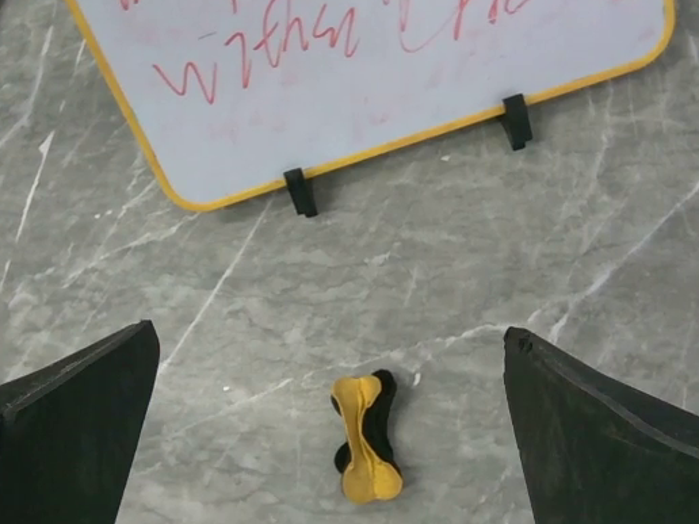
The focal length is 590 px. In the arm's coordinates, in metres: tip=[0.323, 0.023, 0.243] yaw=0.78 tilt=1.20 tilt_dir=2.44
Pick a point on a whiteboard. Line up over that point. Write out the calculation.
Whiteboard: pixel (293, 53)
Where the gripper would land: (427, 408)
Offset right in the image ≈ -0.066 m
Offset up in the image ≈ 0.210 m
Image right, in the arm's axes = (cos(yaw), sin(yaw)) = (cos(0.78), sin(0.78)) = (0.711, 0.703)
Image up, in the arm's axes = (-sin(yaw), cos(yaw)) = (-0.703, 0.711)
Move = offset right × image right + offset up × image up = -0.066 × (0.711, 0.703) + 0.210 × (-0.703, 0.711) = (-0.195, 0.103) m
Target = tip + move = (0.323, 0.023) + (-0.195, 0.103) = (0.128, 0.126) m
Length of the move = √((-0.195)² + 0.103²) = 0.221 m
Lined up already (within 0.02 m)? 0.221 ≥ 0.02, so no
